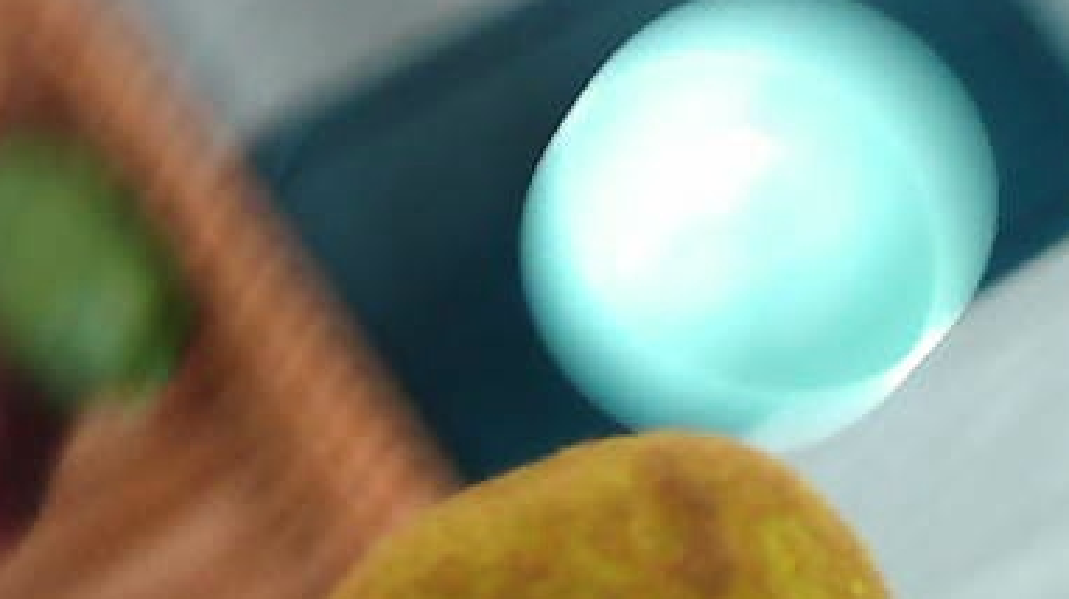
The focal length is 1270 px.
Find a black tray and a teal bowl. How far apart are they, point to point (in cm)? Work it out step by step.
Black tray: pixel (401, 177), depth ~ 40.6 cm
Teal bowl: pixel (762, 205), depth ~ 39.6 cm
Offset in the image plane ~ 11.5 cm
Depth offset = 40.6 - 39.6 = 1.0 cm
Straight-line distance = sqrt(offset in the image plane**2 + depth offset**2) = sqrt(11.5**2 + 1.0**2) = 11.5 cm
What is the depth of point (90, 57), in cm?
34.7
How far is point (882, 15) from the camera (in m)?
0.421
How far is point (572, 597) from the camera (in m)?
0.091
